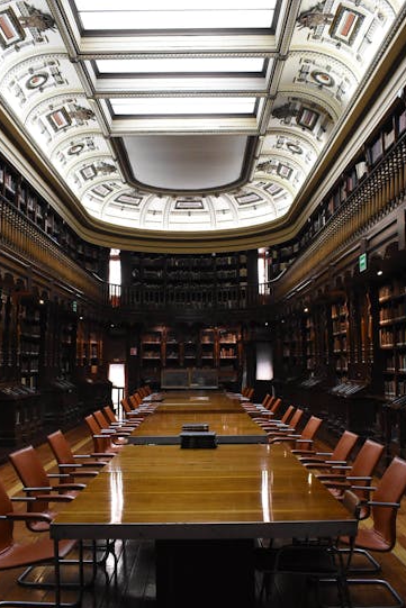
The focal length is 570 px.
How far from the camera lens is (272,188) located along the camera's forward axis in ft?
58.3

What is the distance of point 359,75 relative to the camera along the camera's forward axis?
9.55 m

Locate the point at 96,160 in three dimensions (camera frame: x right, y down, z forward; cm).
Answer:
(-280, -377, 1498)

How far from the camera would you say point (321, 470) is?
482cm

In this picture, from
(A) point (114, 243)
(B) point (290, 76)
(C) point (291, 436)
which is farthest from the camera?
(A) point (114, 243)

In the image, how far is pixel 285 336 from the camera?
16.6m

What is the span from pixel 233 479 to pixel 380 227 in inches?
176

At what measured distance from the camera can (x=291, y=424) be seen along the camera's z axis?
22.5 ft

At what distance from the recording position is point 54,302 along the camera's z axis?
36.8ft

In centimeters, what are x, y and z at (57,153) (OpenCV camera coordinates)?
(-343, -356, 1350)

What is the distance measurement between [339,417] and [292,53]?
20.5 feet

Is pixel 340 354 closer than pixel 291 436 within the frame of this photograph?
No

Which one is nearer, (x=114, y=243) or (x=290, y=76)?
(x=290, y=76)

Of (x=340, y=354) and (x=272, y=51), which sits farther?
(x=340, y=354)

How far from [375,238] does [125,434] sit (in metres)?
3.79

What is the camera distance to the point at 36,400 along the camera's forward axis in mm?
10159

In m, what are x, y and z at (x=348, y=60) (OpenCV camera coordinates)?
(2.39, -4.01, 9.48)

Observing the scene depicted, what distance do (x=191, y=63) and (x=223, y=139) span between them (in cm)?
359

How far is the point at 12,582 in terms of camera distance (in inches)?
136

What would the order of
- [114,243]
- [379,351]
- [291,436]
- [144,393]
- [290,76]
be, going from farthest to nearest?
[114,243] → [144,393] → [290,76] → [379,351] → [291,436]

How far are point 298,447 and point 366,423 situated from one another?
12.0ft

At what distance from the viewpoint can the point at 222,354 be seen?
18.7m

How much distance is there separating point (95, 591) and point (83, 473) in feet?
2.93
